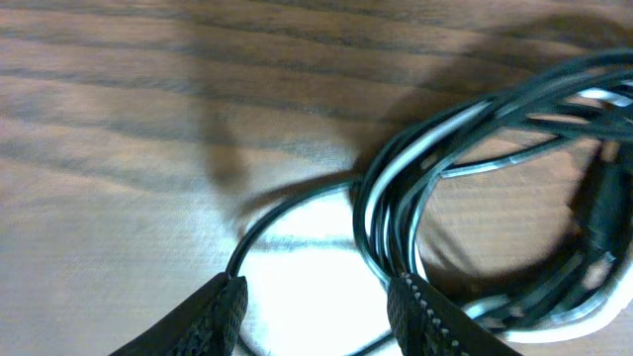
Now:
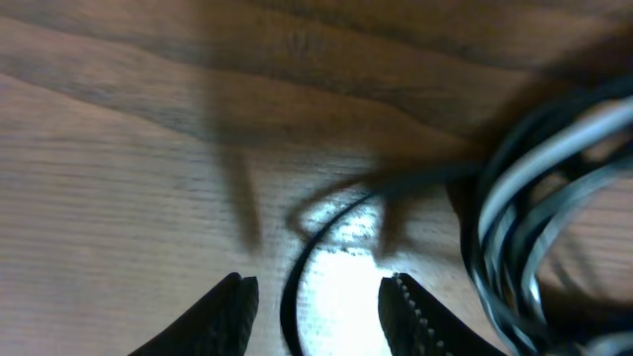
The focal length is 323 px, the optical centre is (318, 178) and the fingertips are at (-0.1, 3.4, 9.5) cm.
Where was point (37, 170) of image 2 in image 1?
[20, 231]
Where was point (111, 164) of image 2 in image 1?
[82, 218]
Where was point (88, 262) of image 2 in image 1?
[63, 303]
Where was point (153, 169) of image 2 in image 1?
[117, 218]
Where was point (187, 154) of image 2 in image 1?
[144, 204]
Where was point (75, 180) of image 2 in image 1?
[53, 234]
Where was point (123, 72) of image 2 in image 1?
[91, 147]
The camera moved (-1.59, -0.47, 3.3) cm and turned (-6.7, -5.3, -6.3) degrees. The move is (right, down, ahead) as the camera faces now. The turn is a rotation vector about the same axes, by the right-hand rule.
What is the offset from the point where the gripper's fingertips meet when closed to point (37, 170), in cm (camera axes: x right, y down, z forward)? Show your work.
Same point in image 1: (20, 231)
Lens distortion: small
With the camera's turn undone = (20, 231) rotated by (6.7, 5.3, 6.3) degrees = (71, 162)
Parallax in x = 71 - 37 = 34 px
Pixels from centre = 71 - 318 = -247 px
Depth = (focal length * move right - pixels from centre * move ahead) / parallax = (323 * (-1.59) - (-247) * 3.3) / 34 = (-513.57 - (-815.1)) / 34 = 301.53 / 34 = 8.9 cm
Right of the camera = (x - centre x) * depth / focal length = (37 - 318) * 8.9 / 323 = -7.7 cm
Down from the camera = (y - centre y) * depth / focal length = (170 - 178) * 8.9 / 323 = -0.2 cm
From the fingertips = (right, down, depth) - fingertips = (-7.7, -0.2, 8.9) - (-0.1, 3.4, 9.5) = (-7.6, -3.6, -0.6) cm
Is that point where the fingertips would close? no
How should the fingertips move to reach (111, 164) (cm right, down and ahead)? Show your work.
Same point in image 1: (82, 218)
Lens distortion: small, but the point shifts too little to triangulate reliably
Depth: about 9.3 cm
Right of the camera = (x - centre x) * depth / focal length = (111 - 318) * 9.3 / 323 = -6.0 cm
Down from the camera = (y - centre y) * depth / focal length = (164 - 178) * 9.3 / 323 = -0.4 cm
From the fingertips = (right, down, depth) - fingertips = (-6.0, -0.4, 9.3) - (-0.1, 3.4, 9.5) = (-5.9, -3.8, -0.2) cm
Is that point where the fingertips would close? no
